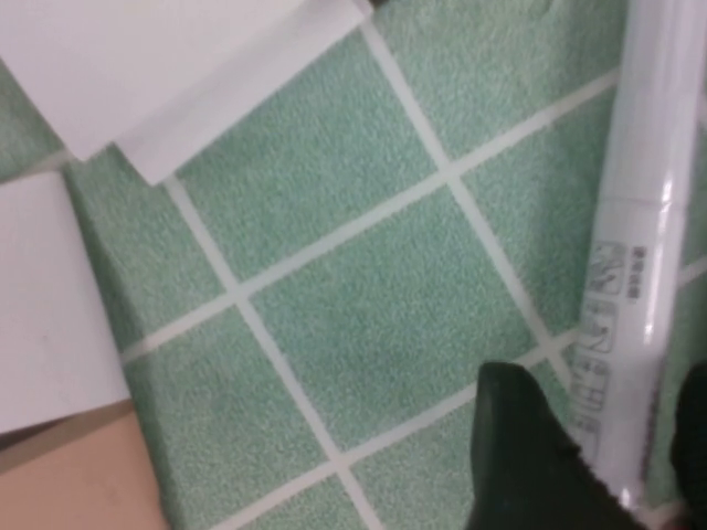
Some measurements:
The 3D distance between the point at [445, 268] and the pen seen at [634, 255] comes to three centimetres.
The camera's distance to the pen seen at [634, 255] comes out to twelve centimetres.
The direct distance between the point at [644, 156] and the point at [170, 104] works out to nine centimetres.
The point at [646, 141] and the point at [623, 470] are six centimetres apart.
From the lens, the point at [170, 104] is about twelve centimetres away.
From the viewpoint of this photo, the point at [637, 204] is twelve centimetres away.
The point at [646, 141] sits twelve centimetres from the camera.
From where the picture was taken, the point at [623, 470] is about twelve centimetres away.
